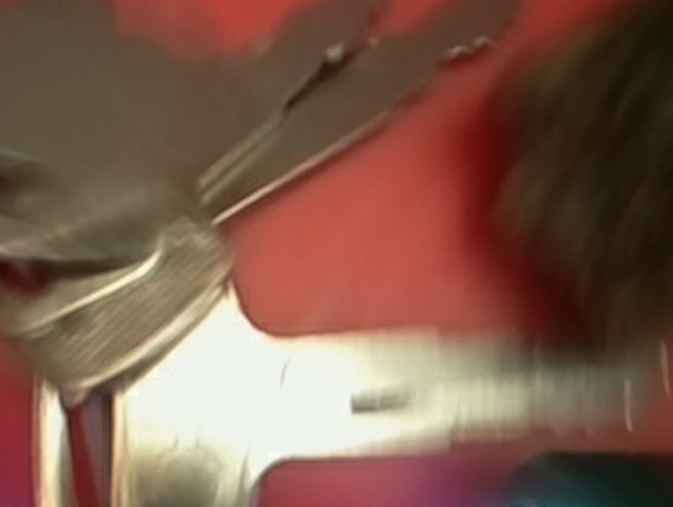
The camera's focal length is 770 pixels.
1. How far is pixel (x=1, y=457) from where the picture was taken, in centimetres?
6.6 cm from the camera.
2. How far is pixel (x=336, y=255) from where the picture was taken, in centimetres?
7.6 cm from the camera.
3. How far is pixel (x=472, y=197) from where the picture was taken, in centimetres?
8.0 cm from the camera.
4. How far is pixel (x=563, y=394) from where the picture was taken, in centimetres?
7.9 cm from the camera.
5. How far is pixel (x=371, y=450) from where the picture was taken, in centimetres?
7.4 cm from the camera.
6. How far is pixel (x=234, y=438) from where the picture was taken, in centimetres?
7.0 cm from the camera.
